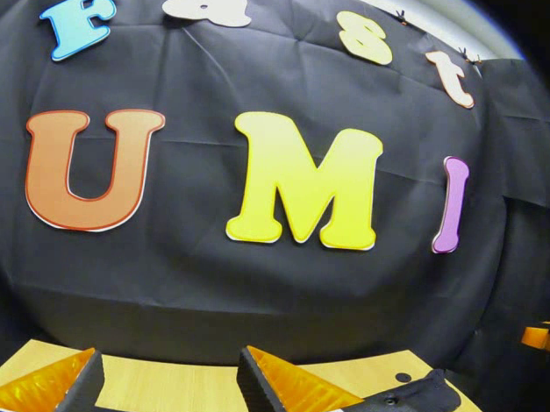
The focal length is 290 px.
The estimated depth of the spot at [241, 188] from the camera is 0.54 metres.
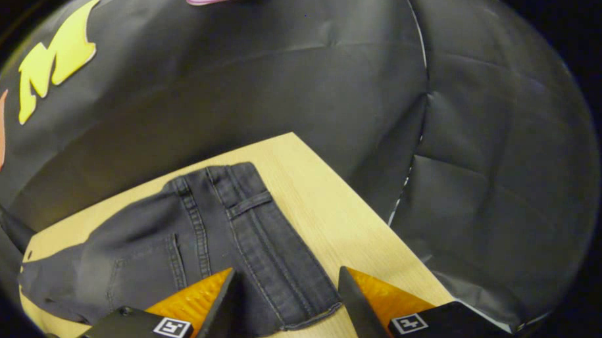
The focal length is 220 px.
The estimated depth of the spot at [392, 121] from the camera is 0.49 metres.
